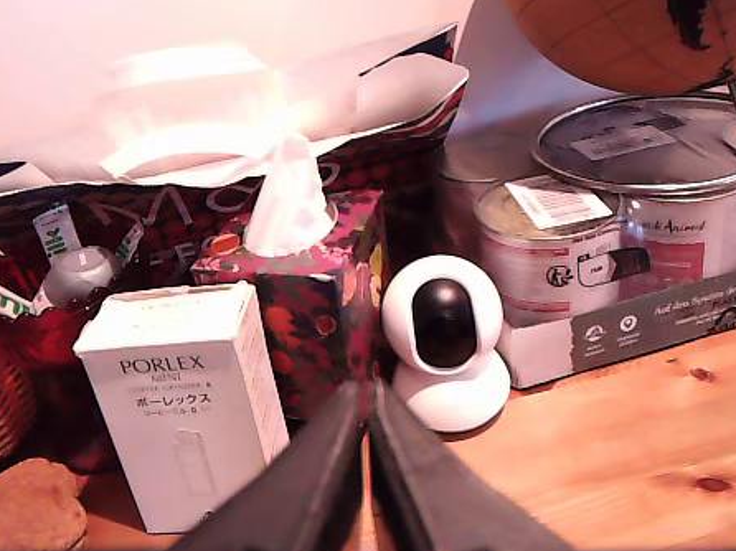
<question>For this image, determine the depth of point (405, 474). In centimeters, please.</question>
<answer>9.8 centimetres.</answer>
<question>For this image, determine the depth of point (476, 500). In centimeters, please.</question>
<answer>9.1 centimetres.</answer>
<question>For this image, determine the depth of point (457, 413). In centimeters, please.</question>
<answer>41.5 centimetres.</answer>
